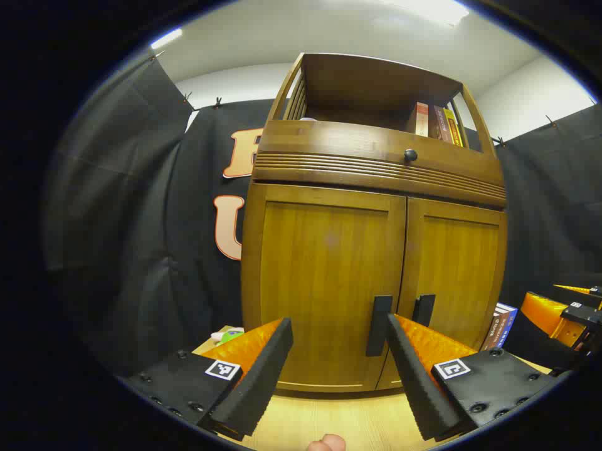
Operator: What's the camera depth reading for the point at (202, 184)? (Unit: m)
Robot: 0.92
Operator: The point at (175, 192) is how far from the camera? (Unit: m)
Robot: 0.84
Operator: Is distance camera to the point at (202, 275) smaller than 0.4m?
Robot: no
Operator: Give me the depth of the point at (236, 134). (Unit: m)
Robot: 0.90
Operator: I want to know how far the point at (281, 94) is from the camera. (Unit: m)
Robot: 0.40
